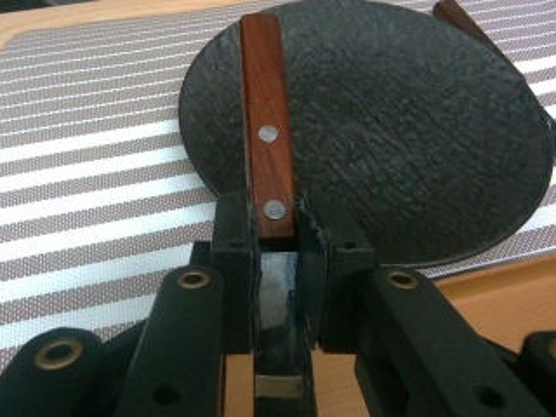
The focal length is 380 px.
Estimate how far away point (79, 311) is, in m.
0.178
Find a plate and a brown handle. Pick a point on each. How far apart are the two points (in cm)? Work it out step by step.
Plate: pixel (423, 139), depth ≈ 22.3 cm
Brown handle: pixel (268, 160), depth ≈ 9.8 cm
Gap across the image ≈ 10.5 cm
Depth gap = 22.3 - 9.8 = 12.5 cm
Distance = √(gap across the image² + depth gap²) = √(10.5² + 12.5²) = 16.3 cm
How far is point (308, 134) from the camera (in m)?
0.224
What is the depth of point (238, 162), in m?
0.206
